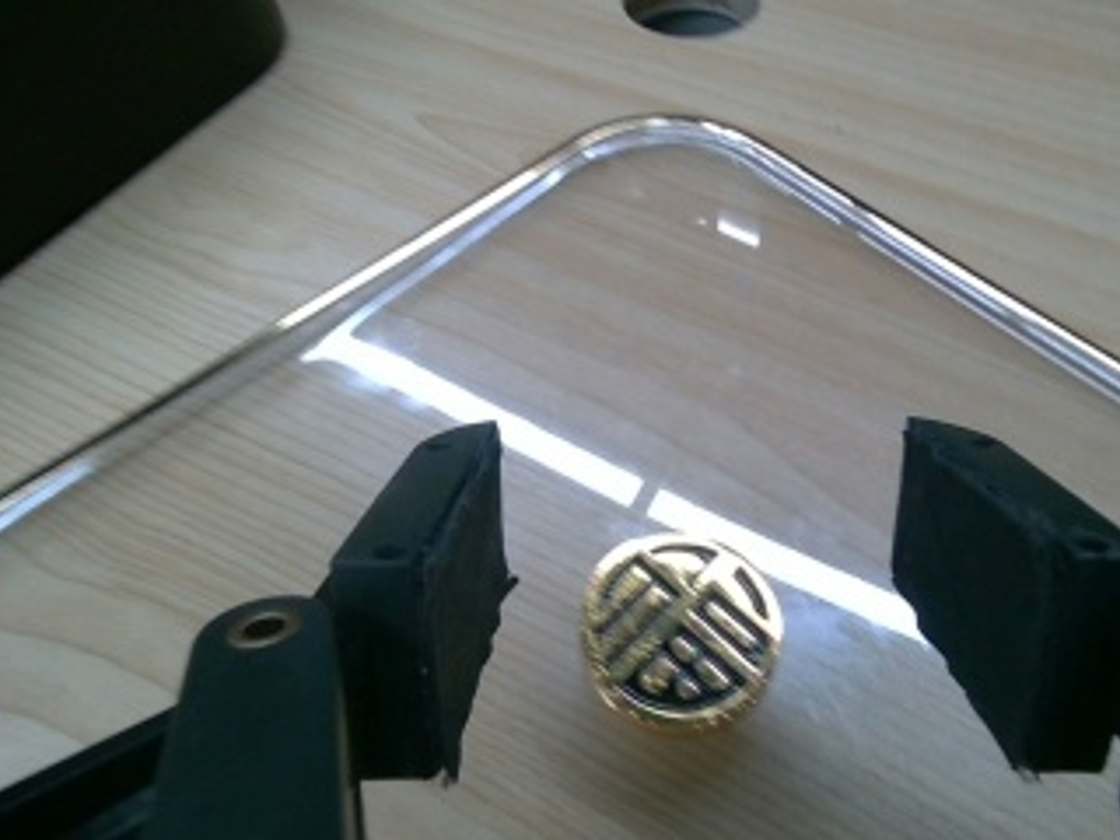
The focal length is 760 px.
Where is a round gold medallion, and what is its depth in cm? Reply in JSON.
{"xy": [680, 631], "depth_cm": 12.9}
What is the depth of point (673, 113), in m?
0.241
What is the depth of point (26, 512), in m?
0.168
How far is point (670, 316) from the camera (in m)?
0.197
